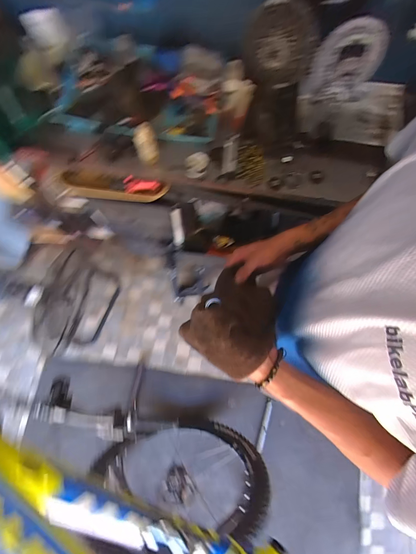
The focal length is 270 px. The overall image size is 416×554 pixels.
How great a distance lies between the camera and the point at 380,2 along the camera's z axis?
60.4 cm

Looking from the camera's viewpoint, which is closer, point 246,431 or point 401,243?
point 401,243

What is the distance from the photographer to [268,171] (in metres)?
0.745

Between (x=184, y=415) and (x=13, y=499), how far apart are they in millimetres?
1108

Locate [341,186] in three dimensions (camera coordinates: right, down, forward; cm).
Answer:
(37.3, -25.3, 74.2)

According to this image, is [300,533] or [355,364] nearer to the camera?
[355,364]

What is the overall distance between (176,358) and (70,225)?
0.954 metres

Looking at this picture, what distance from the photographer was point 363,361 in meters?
0.295

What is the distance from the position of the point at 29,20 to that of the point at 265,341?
1.083m

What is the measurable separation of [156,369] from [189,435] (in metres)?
0.358

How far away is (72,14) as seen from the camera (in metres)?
0.721

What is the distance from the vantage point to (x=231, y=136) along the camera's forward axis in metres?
0.755

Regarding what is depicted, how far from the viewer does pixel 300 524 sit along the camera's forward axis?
133.0 cm

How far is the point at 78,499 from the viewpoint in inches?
16.19

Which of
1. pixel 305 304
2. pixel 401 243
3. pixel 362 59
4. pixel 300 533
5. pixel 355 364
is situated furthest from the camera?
pixel 300 533

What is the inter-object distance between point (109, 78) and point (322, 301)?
33.42 inches

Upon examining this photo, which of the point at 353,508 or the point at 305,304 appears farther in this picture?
the point at 353,508

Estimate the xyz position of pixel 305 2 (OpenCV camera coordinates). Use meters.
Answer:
(0.220, -0.619, 0.599)

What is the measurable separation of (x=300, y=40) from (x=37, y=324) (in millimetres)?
1357

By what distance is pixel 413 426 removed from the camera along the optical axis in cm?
26.6

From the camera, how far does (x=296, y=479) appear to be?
1.393 meters

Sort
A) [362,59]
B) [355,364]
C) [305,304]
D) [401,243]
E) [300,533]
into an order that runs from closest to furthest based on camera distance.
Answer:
1. [401,243]
2. [355,364]
3. [305,304]
4. [362,59]
5. [300,533]

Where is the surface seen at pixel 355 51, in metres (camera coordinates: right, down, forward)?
(0.382, -0.587, 0.691)
